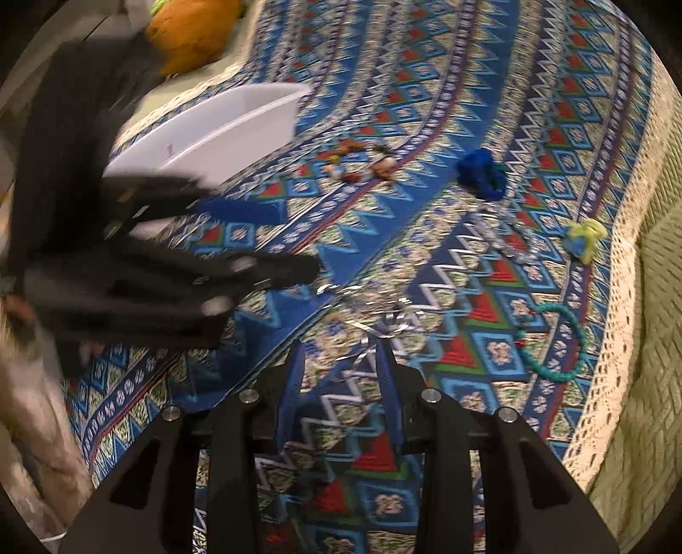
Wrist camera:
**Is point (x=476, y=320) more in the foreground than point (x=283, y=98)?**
Yep

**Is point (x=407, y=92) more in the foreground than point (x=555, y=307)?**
Nope

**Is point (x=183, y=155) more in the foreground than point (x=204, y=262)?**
Nope

